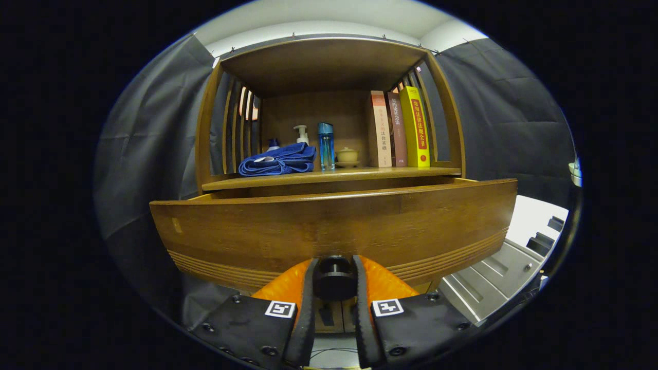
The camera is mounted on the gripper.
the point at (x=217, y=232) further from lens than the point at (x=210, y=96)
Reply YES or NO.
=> NO
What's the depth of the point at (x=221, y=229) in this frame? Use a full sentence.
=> The range from the camera to the point at (x=221, y=229) is 0.140 metres.
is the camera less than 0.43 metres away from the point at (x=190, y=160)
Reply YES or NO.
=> NO
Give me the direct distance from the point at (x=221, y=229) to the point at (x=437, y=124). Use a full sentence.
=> The distance from the point at (x=221, y=229) to the point at (x=437, y=124) is 1.195 metres.
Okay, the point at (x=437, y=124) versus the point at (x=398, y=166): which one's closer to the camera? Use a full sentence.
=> Out of the point at (x=437, y=124) and the point at (x=398, y=166), closest to the camera is the point at (x=398, y=166).
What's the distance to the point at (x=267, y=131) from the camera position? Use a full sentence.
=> By my estimate, the point at (x=267, y=131) is 0.609 metres from the camera.
